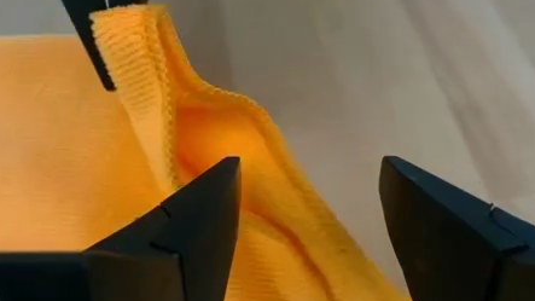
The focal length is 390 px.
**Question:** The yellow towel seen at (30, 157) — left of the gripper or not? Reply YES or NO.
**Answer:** YES

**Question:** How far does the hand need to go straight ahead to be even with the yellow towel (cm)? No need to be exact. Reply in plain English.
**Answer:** Roughly 6 cm.

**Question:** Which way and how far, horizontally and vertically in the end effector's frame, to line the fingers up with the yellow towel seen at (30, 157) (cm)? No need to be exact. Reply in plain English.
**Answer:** You'd move 12 cm left and 2 cm down.

